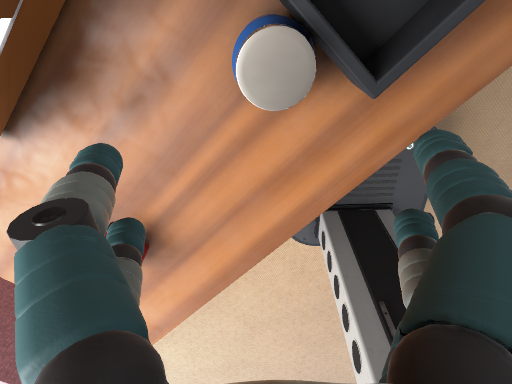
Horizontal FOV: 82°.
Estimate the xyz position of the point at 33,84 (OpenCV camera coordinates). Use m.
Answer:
(-0.192, -0.093, 0.253)

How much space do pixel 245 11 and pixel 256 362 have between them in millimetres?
1993

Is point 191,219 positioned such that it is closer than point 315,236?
Yes

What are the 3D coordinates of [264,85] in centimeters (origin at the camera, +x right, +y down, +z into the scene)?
(0.5, -6.4, 17.5)

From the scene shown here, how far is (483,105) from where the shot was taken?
973 mm

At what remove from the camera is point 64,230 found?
6.6 cm

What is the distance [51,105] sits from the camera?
0.263 metres

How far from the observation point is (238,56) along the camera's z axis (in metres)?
0.167

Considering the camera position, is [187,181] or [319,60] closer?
[319,60]

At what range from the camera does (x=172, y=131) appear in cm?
27.5

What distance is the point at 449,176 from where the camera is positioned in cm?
8.4

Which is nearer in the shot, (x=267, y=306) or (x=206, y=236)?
(x=206, y=236)

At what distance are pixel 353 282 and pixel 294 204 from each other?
16.51 inches

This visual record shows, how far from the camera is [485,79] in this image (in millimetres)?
249

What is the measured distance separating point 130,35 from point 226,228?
0.677 feet

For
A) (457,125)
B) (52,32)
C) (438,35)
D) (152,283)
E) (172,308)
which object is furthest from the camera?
(457,125)

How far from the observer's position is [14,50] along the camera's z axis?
0.659 feet

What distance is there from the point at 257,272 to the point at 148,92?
4.064 ft

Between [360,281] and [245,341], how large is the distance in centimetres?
127.7

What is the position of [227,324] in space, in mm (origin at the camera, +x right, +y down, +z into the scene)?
(-157, 731, 1614)

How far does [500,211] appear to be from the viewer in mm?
66

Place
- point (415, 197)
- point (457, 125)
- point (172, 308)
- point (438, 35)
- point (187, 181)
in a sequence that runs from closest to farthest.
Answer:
point (438, 35), point (187, 181), point (172, 308), point (415, 197), point (457, 125)

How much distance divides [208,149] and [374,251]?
591mm
